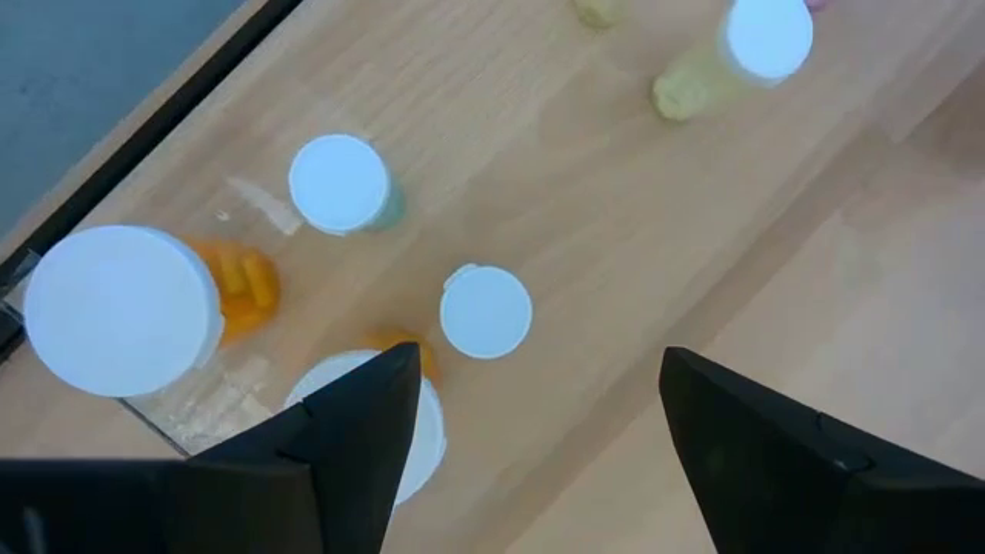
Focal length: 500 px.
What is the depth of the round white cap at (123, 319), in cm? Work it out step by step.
Real span: about 4.4 cm
Endpoints: (123, 226), (123, 396)
Apparent span = 396 - 226 = 170 px
Depth = focal length * real span / apparent span = 500 * 4.4 / 170 = 12.9 cm
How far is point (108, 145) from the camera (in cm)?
21.7
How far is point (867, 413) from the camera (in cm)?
27.4
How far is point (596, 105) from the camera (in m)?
0.20
